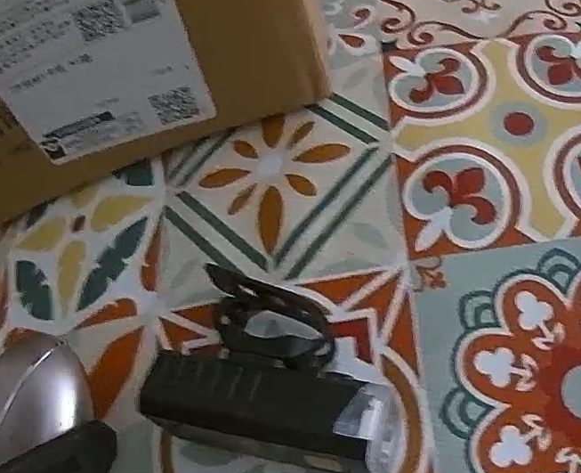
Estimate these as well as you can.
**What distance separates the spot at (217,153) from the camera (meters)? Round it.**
0.23 meters

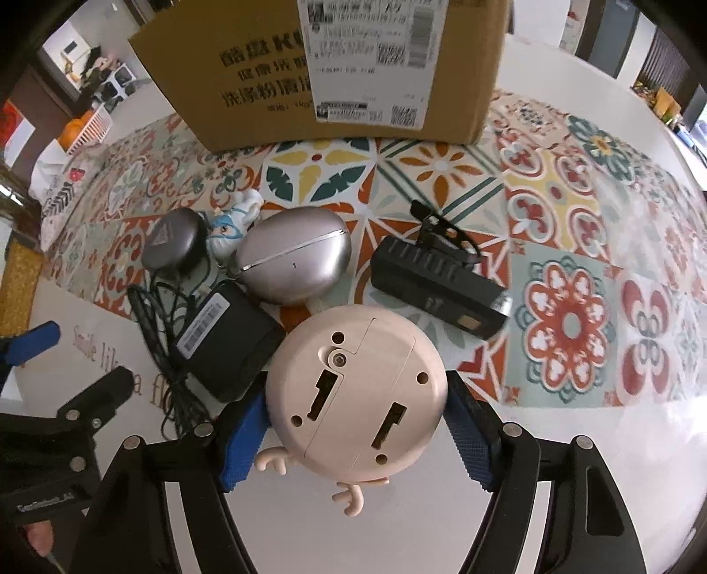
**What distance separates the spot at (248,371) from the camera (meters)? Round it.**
0.13 meters

